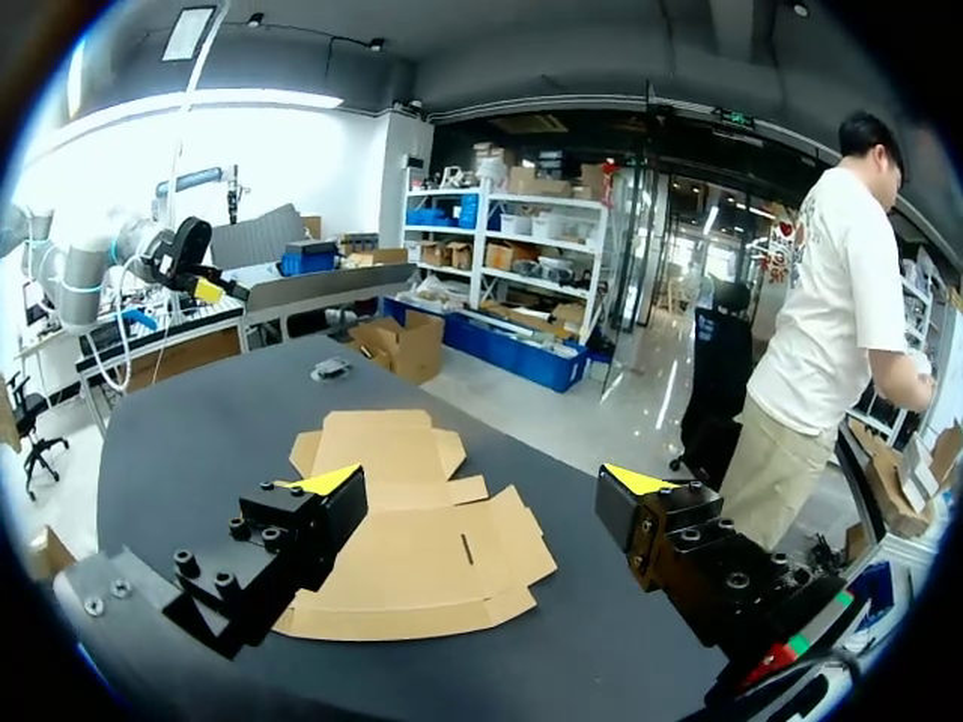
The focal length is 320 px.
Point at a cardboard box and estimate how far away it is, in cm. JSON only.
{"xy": [413, 345], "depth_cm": 202.8}
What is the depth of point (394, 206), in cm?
337.4
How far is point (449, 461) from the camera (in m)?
0.449
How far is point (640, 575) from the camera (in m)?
0.066
